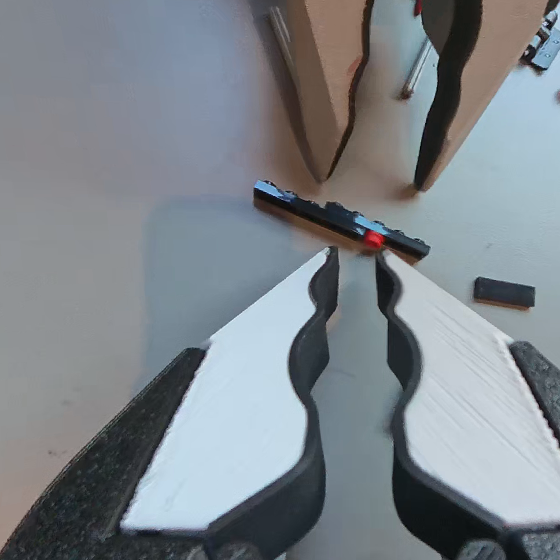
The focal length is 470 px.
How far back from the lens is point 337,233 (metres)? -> 0.167 m
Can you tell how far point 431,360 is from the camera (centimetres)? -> 8.7 cm
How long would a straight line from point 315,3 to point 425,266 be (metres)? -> 0.090 m
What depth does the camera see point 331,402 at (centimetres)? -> 15.3 cm
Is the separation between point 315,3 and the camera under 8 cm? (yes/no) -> No
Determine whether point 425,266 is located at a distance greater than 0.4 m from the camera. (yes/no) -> No
